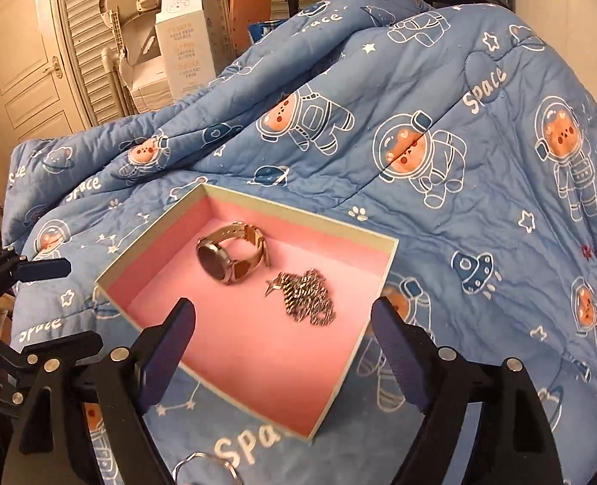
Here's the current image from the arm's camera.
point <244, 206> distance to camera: 0.245 m
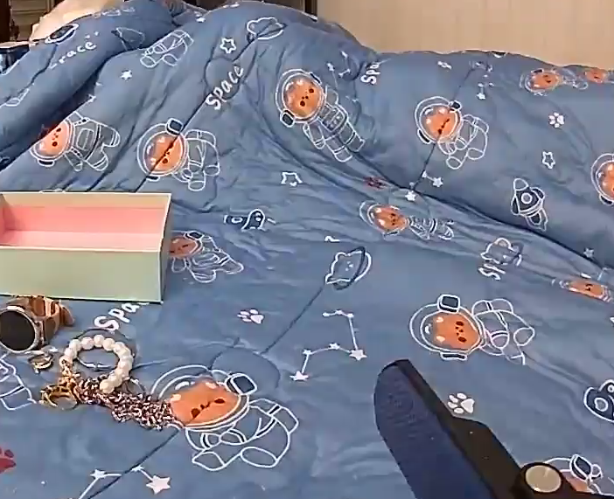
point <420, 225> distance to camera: 0.656 m
